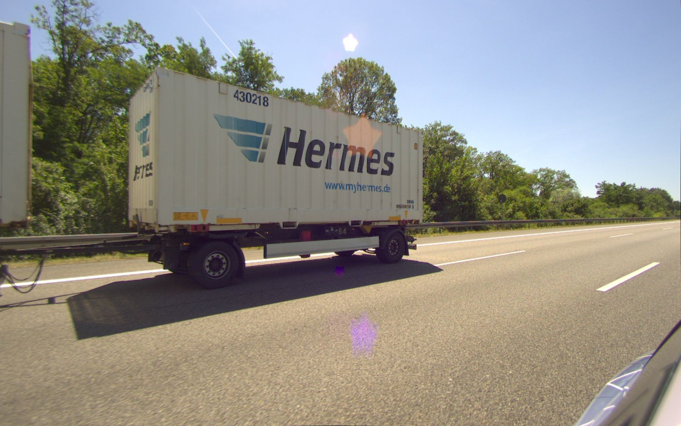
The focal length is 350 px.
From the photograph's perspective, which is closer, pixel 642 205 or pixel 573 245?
pixel 573 245

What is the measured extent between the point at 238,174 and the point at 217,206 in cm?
74

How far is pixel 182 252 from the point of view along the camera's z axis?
7903 mm

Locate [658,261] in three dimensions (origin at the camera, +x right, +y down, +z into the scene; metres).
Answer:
(9.36, 1.47, 10.20)

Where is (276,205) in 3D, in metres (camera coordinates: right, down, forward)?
(-1.26, -0.06, 7.47)

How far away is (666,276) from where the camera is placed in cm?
792

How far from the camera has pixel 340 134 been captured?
8.60 meters

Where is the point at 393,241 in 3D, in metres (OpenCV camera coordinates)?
(1.62, 0.89, 9.92)

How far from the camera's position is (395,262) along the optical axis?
388 inches

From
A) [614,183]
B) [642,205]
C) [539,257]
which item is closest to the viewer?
[539,257]

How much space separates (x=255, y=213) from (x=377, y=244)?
3.78 m

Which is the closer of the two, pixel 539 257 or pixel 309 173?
pixel 309 173

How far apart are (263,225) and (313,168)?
1743mm

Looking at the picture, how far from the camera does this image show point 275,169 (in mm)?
7437

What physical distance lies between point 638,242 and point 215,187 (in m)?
18.4

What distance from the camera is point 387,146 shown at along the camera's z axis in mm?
9736

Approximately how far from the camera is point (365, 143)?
9.13 meters

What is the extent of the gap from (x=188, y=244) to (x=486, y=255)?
8.94 m

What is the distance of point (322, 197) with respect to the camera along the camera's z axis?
8.27 metres

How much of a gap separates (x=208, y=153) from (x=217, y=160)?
20 centimetres

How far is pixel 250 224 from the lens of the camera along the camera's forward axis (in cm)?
714

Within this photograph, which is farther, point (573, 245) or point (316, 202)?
point (573, 245)

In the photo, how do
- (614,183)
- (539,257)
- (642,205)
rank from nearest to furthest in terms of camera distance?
(539,257) < (614,183) < (642,205)
